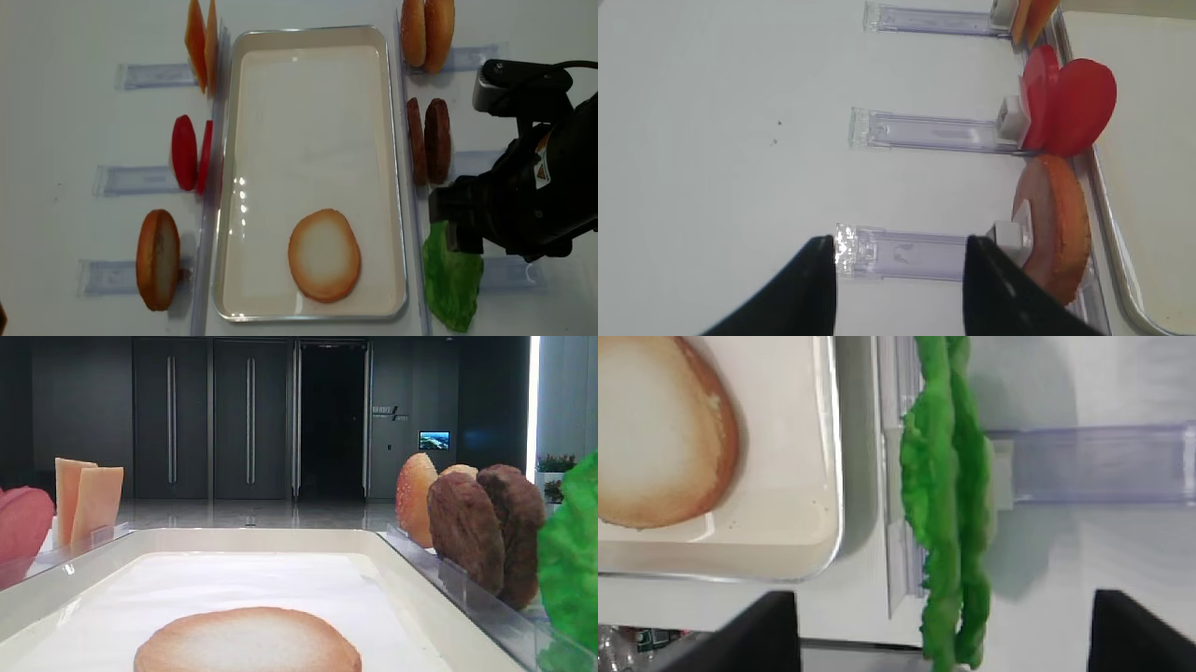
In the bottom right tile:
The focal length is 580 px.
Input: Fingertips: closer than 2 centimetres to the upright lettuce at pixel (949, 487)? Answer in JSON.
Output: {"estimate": false}
